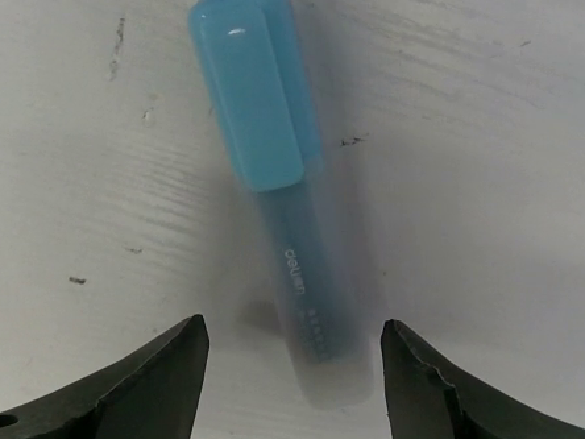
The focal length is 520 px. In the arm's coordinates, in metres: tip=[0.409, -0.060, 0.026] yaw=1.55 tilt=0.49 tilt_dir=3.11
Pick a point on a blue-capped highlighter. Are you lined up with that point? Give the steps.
Blue-capped highlighter: at (243, 29)
Where the gripper would land: (293, 327)
Error right in the image ≈ -0.011 m
Error up in the image ≈ 0.079 m
Image right, in the arm's axes = (cos(yaw), sin(yaw)) = (cos(1.55), sin(1.55)) = (0.021, 1.000)
Image up, in the arm's axes = (-sin(yaw), cos(yaw)) = (-1.000, 0.021)
Move = error right × image right + error up × image up = -0.011 × (0.021, 1.000) + 0.079 × (-1.000, 0.021) = (-0.079, -0.009) m
Goal = tip + move = (0.409, -0.060) + (-0.079, -0.009) = (0.330, -0.069) m
Distance to move = √((-0.079)² + (-0.009)²) = 0.080 m
Lined up (within 0.02 m)? 0.080 ≥ 0.02, so no
